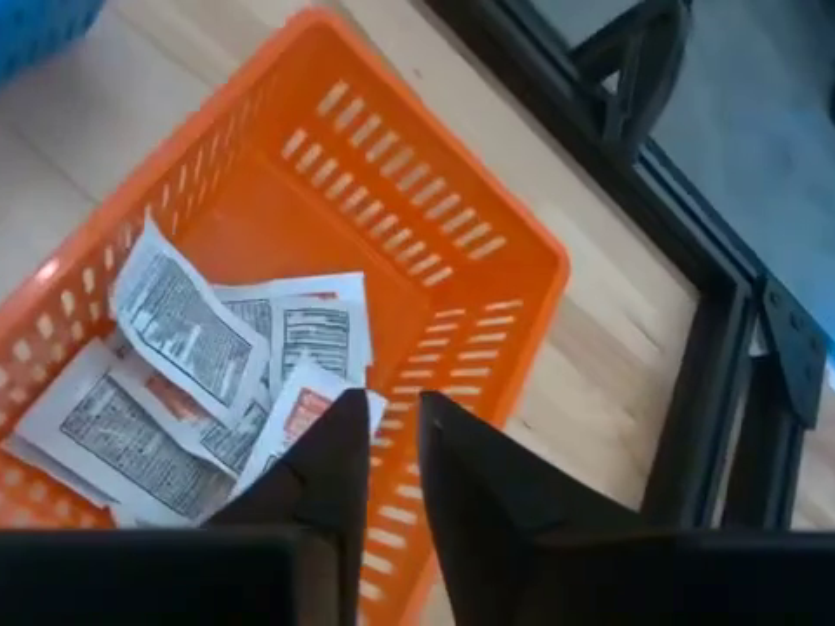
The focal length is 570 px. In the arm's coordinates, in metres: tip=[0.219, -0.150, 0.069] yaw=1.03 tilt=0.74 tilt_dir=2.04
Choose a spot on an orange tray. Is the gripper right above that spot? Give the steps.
Orange tray: pixel (480, 219)
Going straight down, the gripper lands at: (276, 427)
Error right in the picture ≈ 0.057 m
Error up in the picture ≈ 0.067 m
Picture right, in the arm's axes = (cos(yaw), sin(yaw)) = (cos(1.03), sin(1.03)) = (0.515, 0.857)
Picture up, in the arm's axes = (-sin(yaw), cos(yaw)) = (-0.857, 0.515)
Move = error right × picture right + error up × picture up = 0.057 × (0.515, 0.857) + 0.067 × (-0.857, 0.515) = (-0.028, 0.083) m
Target = tip + move = (0.219, -0.150) + (-0.028, 0.083) = (0.191, -0.067) m
Length of the move = √((-0.028)² + 0.083²) = 0.088 m
Lined up (within 0.02 m)? 0.088 ≥ 0.02, so no
